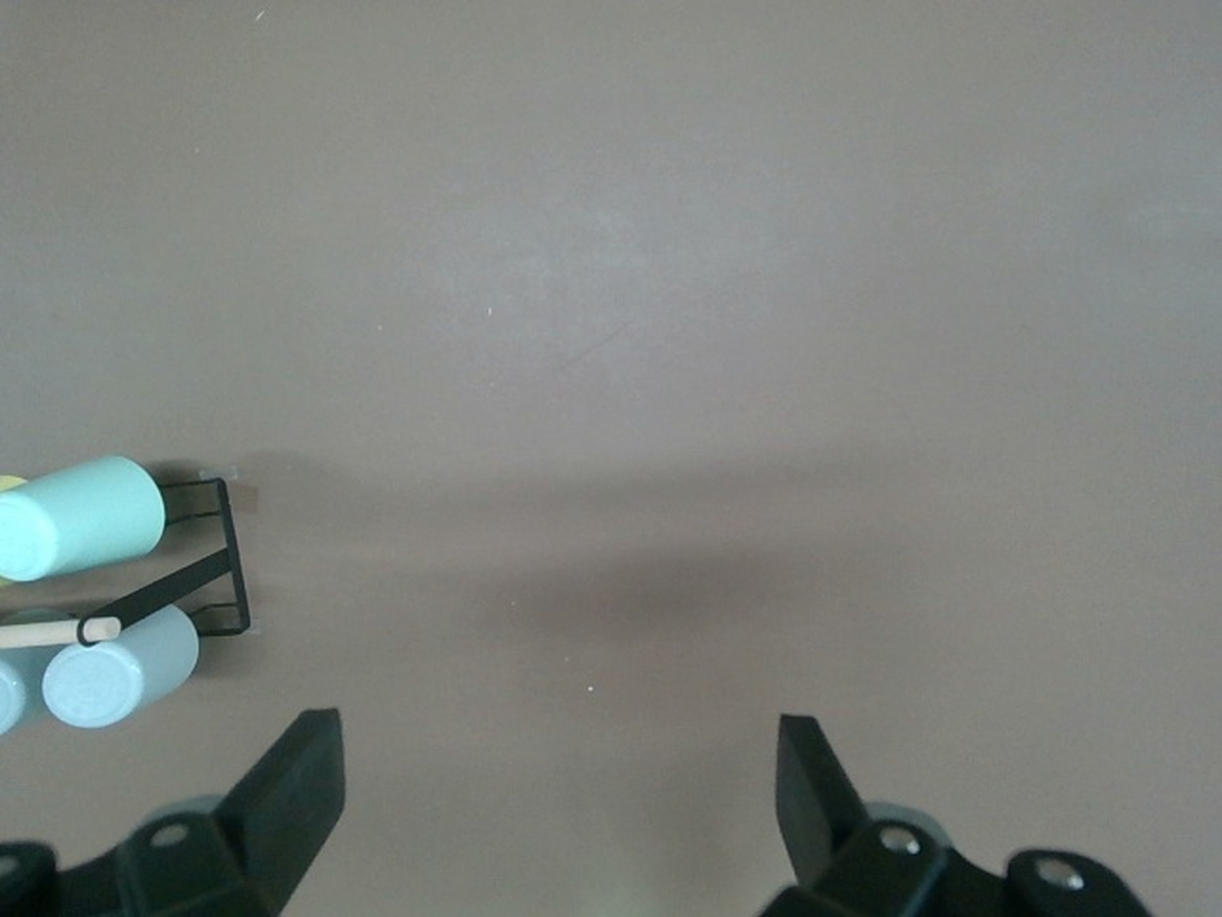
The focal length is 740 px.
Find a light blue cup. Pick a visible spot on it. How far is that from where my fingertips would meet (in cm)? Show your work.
Where the fingertips would meet: at (567, 730), depth ~ 16.4 cm
Light blue cup: at (96, 514), depth ~ 47.3 cm
Forward = object depth - fingertip depth = 47.3 - 16.4 = 30.9 cm
Right of the fingertips ~ -32.5 cm
Down from the fingertips ~ -2.5 cm
Total distance = sqrt(forward**2 + right**2 + down**2) = sqrt(30.9**2 + (-32.5)**2 + (-2.5)**2) = 44.9 cm
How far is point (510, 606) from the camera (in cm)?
61.6
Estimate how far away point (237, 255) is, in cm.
57.4
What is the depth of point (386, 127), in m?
0.561
